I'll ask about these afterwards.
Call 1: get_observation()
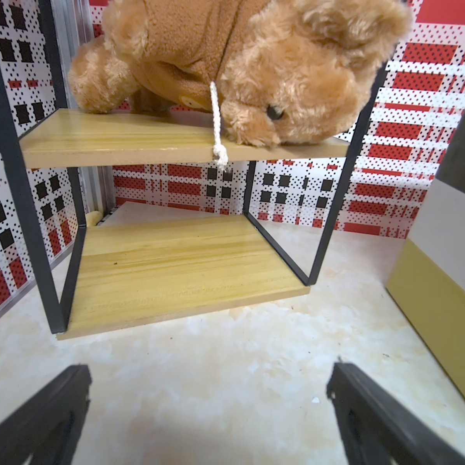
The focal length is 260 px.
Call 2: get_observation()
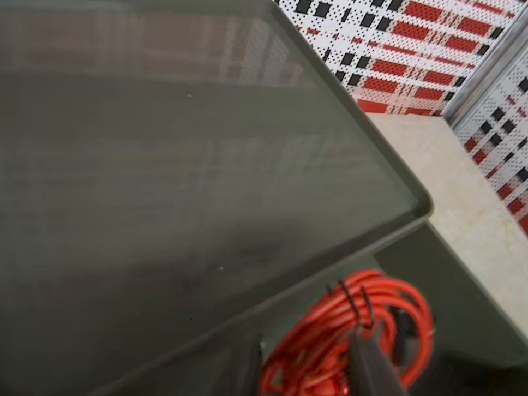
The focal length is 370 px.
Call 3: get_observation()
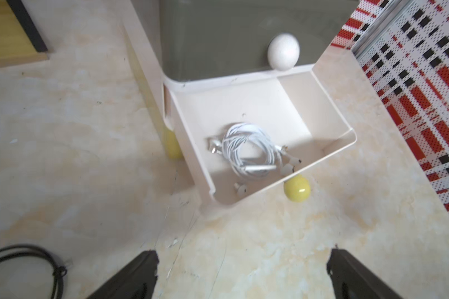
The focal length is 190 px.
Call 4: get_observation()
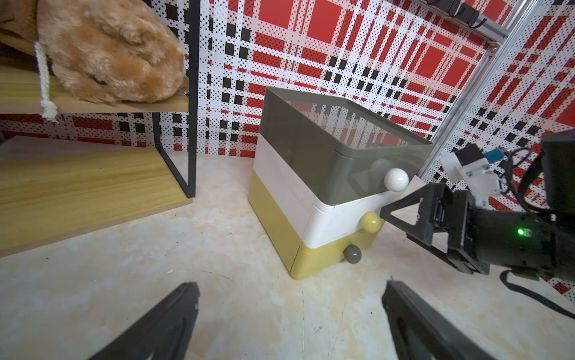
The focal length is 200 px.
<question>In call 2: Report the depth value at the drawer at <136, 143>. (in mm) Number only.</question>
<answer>165</answer>
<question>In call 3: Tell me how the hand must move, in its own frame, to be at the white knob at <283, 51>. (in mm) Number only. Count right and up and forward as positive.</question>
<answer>[35, 89, 120]</answer>
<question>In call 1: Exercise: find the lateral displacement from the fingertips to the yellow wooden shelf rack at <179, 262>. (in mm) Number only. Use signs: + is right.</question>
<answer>-40</answer>
